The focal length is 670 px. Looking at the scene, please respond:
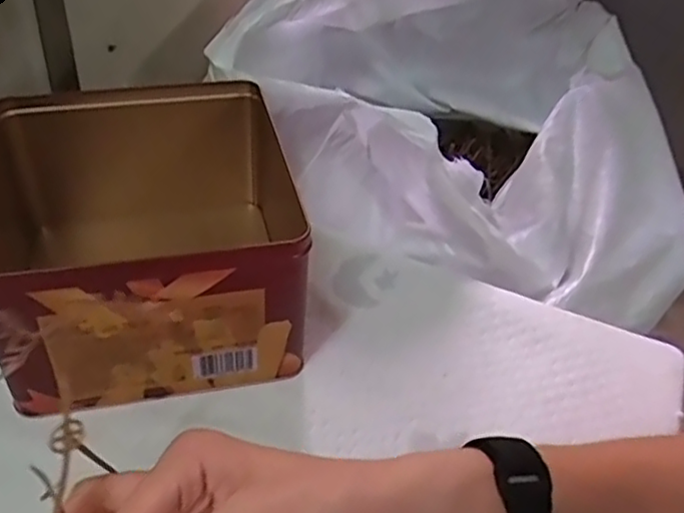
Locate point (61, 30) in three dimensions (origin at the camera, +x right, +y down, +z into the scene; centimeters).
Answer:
(-20.4, -16.4, 47.7)

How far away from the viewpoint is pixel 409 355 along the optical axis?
1.551ft

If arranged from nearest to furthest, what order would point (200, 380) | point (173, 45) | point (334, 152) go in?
point (200, 380), point (334, 152), point (173, 45)

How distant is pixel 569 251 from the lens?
65.2 centimetres

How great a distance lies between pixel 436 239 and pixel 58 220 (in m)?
0.309

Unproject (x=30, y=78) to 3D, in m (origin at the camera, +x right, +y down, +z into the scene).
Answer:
(-0.224, -0.128, 0.472)

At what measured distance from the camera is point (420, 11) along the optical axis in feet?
2.559

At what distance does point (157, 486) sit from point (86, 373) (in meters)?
0.148

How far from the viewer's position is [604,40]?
0.820 meters

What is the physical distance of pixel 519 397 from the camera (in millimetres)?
449

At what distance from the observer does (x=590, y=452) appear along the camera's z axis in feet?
1.070

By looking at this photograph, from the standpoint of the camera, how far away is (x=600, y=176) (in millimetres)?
672

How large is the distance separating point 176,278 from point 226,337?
6.0cm

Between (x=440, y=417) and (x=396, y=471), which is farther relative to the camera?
(x=440, y=417)

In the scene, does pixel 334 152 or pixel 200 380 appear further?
pixel 334 152

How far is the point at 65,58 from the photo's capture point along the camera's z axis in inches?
19.24

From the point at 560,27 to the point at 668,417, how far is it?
0.510 m

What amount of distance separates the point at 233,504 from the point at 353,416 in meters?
0.182

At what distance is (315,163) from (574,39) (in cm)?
41.4

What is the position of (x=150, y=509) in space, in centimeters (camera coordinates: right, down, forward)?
(-7.3, 9.7, 25.3)

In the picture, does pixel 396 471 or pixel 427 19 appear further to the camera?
pixel 427 19

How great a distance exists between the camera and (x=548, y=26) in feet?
2.565

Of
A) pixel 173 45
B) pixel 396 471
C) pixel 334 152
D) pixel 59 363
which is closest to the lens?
pixel 396 471
